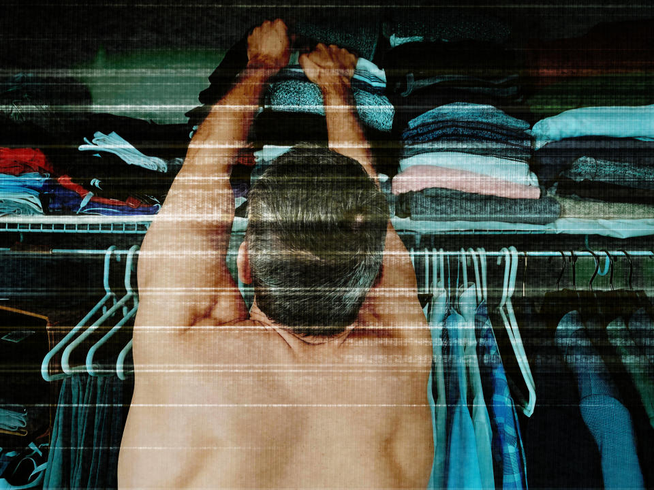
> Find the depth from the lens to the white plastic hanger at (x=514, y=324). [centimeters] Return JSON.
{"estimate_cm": 87.2}
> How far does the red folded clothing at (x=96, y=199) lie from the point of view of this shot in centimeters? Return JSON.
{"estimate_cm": 85.7}
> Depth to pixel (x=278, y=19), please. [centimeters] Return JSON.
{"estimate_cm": 88.2}
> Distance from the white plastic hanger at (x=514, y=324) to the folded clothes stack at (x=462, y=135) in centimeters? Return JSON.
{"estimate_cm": 34.0}
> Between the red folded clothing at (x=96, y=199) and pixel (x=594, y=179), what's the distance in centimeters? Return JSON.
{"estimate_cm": 86.1}
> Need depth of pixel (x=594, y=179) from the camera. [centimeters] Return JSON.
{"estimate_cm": 87.4}
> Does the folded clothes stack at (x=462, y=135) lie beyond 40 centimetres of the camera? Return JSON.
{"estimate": true}
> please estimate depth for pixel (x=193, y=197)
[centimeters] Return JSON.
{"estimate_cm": 85.1}
